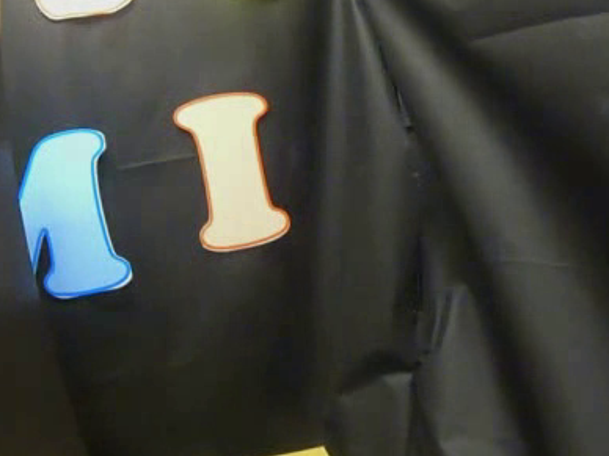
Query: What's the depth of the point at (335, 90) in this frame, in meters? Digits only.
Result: 0.924
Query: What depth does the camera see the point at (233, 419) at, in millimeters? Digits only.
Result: 866
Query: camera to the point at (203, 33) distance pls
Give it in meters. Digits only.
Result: 0.853
